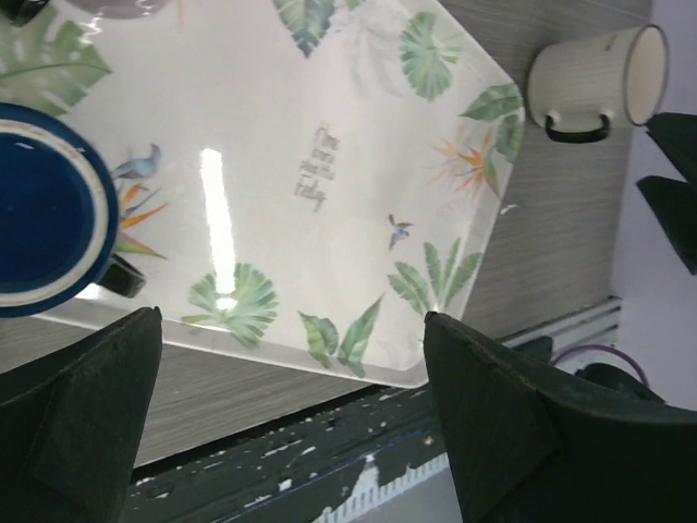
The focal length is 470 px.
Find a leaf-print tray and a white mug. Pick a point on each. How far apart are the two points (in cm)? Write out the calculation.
Leaf-print tray: at (301, 124), depth ~ 33.3 cm
White mug: at (599, 76), depth ~ 42.1 cm
Offset across the image ~ 27.9 cm
Depth offset = 42.1 - 33.3 = 8.8 cm
Total distance = sqrt(offset across the image**2 + depth offset**2) = sqrt(27.9**2 + 8.8**2) = 29.3 cm
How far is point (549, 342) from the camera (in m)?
0.605
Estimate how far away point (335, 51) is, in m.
0.339
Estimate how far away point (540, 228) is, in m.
0.553
